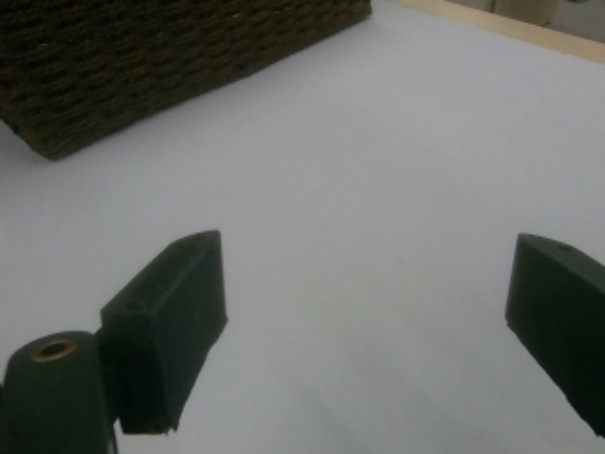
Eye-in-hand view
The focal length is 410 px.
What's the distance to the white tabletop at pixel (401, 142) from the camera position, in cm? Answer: Approximately 31.0 cm.
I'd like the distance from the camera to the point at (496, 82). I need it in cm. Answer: Roughly 35.7 cm.
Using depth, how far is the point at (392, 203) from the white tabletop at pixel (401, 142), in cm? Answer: It comes to 6.7 cm.
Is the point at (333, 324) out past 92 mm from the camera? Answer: Yes
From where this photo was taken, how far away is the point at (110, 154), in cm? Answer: That's 33.5 cm.
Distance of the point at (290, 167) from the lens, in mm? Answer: The depth is 303 mm.
